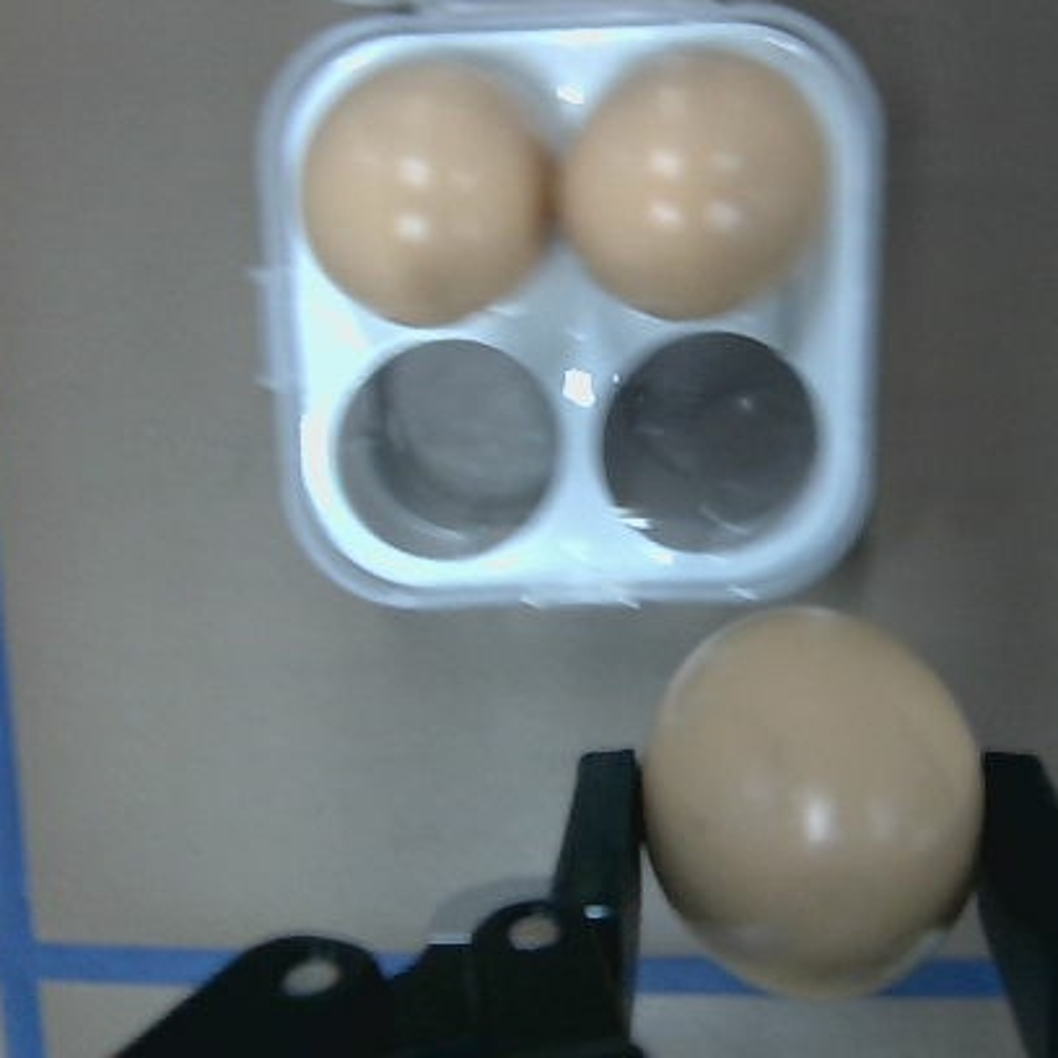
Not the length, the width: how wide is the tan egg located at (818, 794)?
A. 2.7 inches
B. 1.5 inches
B

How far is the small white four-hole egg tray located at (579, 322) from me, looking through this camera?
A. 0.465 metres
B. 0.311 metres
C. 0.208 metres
C

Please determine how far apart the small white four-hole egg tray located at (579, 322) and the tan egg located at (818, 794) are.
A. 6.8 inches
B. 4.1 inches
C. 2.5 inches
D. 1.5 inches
B

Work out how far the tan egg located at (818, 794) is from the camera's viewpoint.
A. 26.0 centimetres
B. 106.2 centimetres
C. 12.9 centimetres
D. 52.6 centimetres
C

